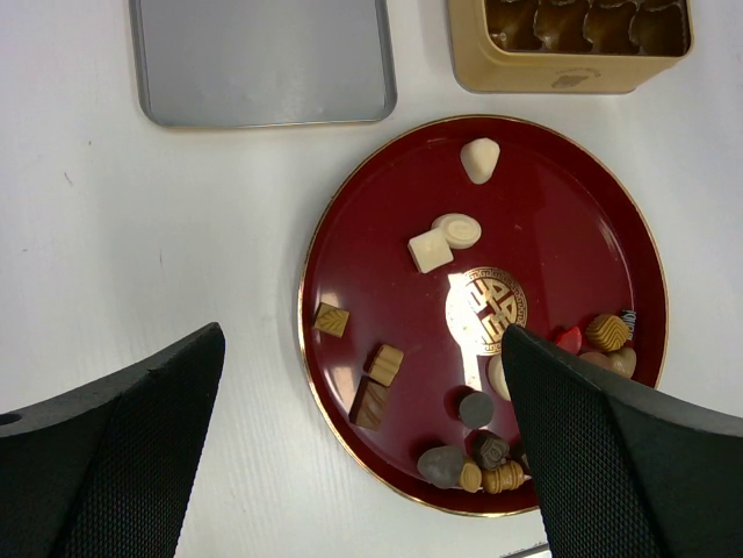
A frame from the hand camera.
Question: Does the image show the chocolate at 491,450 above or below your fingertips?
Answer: The chocolate at 491,450 appears below the fingertips in the image.

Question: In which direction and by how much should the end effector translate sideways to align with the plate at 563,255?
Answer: Maybe 165 millimeters to the right.

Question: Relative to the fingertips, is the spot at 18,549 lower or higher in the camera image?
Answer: The spot at 18,549 is lower in the camera image.

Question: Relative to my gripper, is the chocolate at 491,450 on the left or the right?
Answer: Right, I think.

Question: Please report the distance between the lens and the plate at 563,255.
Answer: About 380 millimeters from the camera.

